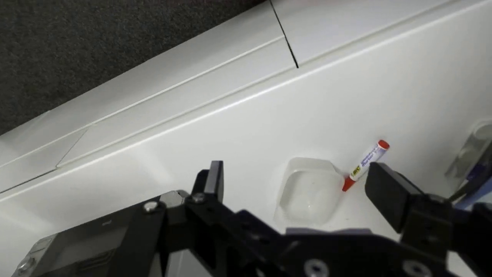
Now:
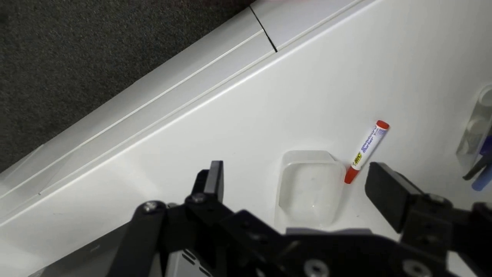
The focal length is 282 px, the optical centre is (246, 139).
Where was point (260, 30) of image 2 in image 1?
[281, 36]
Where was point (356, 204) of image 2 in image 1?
[348, 208]
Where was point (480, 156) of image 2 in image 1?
[466, 181]
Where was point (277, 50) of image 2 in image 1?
[298, 66]
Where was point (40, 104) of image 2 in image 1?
[48, 69]
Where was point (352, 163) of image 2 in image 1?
[350, 174]
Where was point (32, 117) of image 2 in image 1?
[40, 82]
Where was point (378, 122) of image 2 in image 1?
[380, 141]
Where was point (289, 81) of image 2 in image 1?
[305, 97]
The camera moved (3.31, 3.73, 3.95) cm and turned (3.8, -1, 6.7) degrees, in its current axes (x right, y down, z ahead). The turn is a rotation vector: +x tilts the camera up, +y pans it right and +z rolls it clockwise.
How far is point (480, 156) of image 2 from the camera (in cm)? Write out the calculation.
Match in image 1: (466, 181)
Lens distortion: small
With the camera's turn undone = (466, 181) rotated by (-3.8, 1, -6.7) degrees = (481, 174)
Parallax in y = 174 − 156 = 18 px
Pixels from centre = 174 − 139 = 35 px
Depth = (focal length × move down − pixels from centre × move ahead) ÷ parallax = (282 × 3.73 − 35 × 3.95) ÷ 18 = (1051.86 − 138.25) ÷ 18 = 913.61 ÷ 18 = 50.8 cm
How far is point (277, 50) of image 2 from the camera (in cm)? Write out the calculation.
Match in image 1: (298, 66)
Lens distortion: small
With the camera's turn undone = (298, 66) rotated by (-3.8, 1, -6.7) degrees = (295, 80)
Parallax in y = 80 − 50 = 30 px
Pixels from centre = 80 − 139 = -59 px
Depth = (focal length × move down − pixels from centre × move ahead) ÷ parallax = (282 × 3.73 − (-59) × 3.95) ÷ 30 = (1051.86 − (-233.05)) ÷ 30 = 1284.91 ÷ 30 = 42.8 cm
